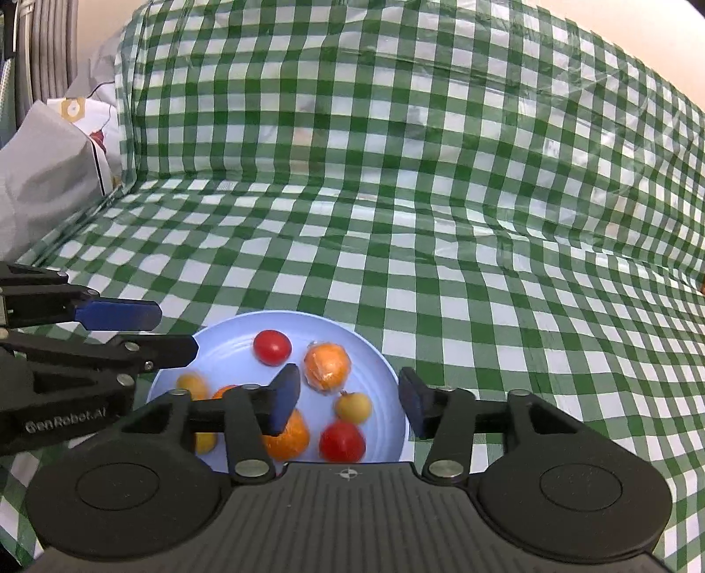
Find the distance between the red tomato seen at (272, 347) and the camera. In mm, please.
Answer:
The red tomato seen at (272, 347) lies at roughly 269 millimeters from the camera.
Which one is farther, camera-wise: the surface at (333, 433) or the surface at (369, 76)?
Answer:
Between the surface at (333, 433) and the surface at (369, 76), the one lying at greater depth is the surface at (369, 76).
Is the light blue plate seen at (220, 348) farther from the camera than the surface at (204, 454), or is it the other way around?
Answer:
Between the light blue plate seen at (220, 348) and the surface at (204, 454), the greater distance from the camera belongs to the light blue plate seen at (220, 348).
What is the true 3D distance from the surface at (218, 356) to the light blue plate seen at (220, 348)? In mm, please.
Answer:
The distance of the surface at (218, 356) from the light blue plate seen at (220, 348) is about 8 millimeters.
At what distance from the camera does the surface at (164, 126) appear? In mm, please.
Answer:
From the viewpoint of this photo, the surface at (164, 126) is 492 millimeters away.
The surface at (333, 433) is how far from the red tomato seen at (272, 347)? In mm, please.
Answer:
The distance of the red tomato seen at (272, 347) from the surface at (333, 433) is about 91 millimeters.
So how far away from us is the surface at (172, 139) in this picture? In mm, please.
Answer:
The surface at (172, 139) lies at roughly 506 millimeters from the camera.
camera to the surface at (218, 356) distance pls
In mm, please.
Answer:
Along the camera's viewing axis, the surface at (218, 356) is 272 millimeters out.
